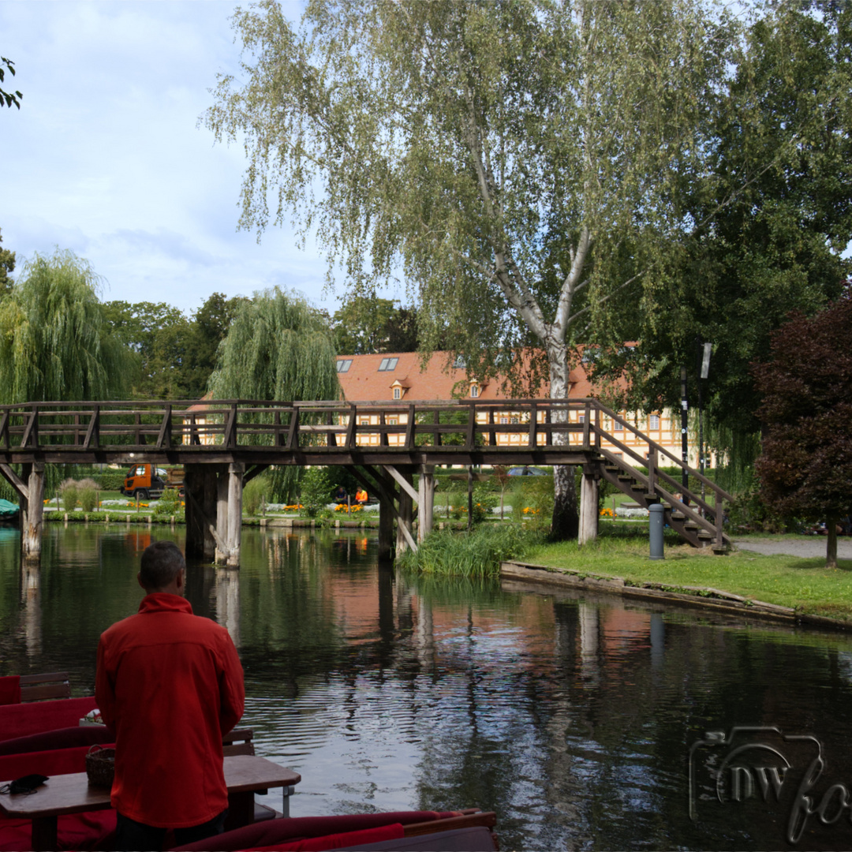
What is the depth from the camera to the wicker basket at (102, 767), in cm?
451.6
